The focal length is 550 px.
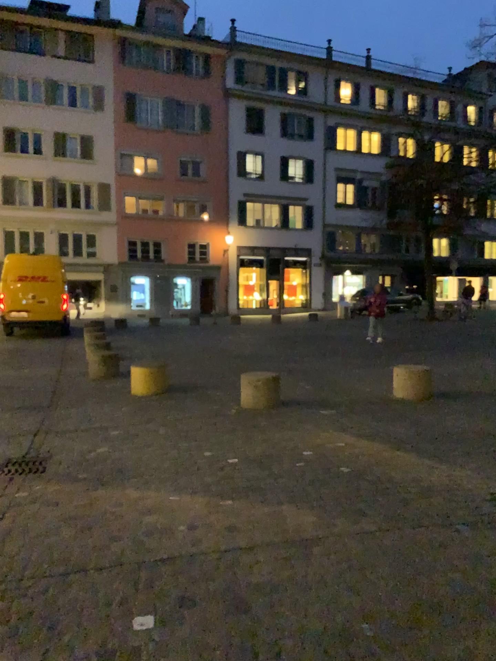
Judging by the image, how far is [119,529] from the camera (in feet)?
10.6

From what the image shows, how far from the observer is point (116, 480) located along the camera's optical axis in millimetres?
4105

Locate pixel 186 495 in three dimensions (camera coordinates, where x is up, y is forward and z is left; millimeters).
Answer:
(-1178, 3762, 416)

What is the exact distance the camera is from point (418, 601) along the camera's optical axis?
7.96ft

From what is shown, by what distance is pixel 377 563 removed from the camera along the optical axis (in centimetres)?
278

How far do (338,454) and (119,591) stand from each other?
2513 millimetres

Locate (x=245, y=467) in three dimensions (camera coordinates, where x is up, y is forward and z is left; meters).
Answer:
(-1.13, 4.33, 0.01)

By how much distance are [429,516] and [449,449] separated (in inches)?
64.8

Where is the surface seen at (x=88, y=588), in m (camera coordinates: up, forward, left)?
(-1.24, 2.57, 0.74)

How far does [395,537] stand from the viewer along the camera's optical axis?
121 inches

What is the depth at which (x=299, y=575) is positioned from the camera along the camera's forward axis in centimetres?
265

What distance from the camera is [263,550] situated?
2932 mm

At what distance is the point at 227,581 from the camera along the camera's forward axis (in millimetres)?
2611

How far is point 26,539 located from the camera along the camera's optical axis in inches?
124
